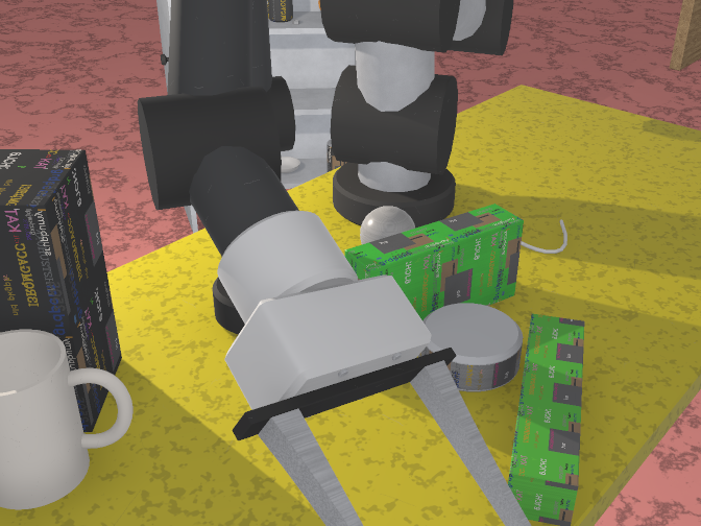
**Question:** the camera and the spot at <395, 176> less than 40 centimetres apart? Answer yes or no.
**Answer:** No.

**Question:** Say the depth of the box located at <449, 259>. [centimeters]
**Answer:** 70.7 centimetres.

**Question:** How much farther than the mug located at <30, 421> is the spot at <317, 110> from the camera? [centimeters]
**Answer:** 187.2 centimetres.

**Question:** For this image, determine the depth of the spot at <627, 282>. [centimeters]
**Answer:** 80.2 centimetres.

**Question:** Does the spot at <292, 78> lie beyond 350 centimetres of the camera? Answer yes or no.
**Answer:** No.

